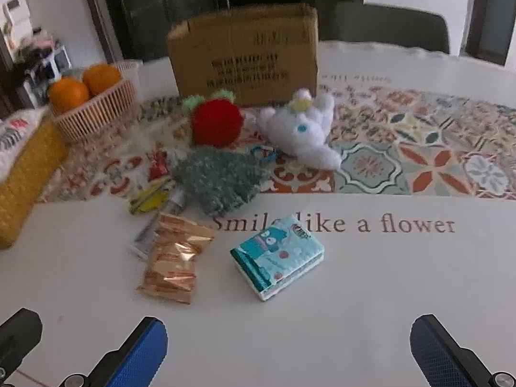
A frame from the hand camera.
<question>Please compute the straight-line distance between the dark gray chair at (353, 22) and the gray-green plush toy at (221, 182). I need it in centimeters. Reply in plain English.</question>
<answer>The gray-green plush toy at (221, 182) lies at a distance from the dark gray chair at (353, 22) of about 70.3 centimeters.</answer>
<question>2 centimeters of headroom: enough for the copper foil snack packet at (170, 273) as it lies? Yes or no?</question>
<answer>no</answer>
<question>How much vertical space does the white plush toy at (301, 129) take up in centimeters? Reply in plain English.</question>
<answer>The white plush toy at (301, 129) stands 6.1 centimeters high.</answer>
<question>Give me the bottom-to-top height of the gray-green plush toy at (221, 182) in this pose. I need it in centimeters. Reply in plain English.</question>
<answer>The gray-green plush toy at (221, 182) rises 3.8 centimeters from the work surface.</answer>
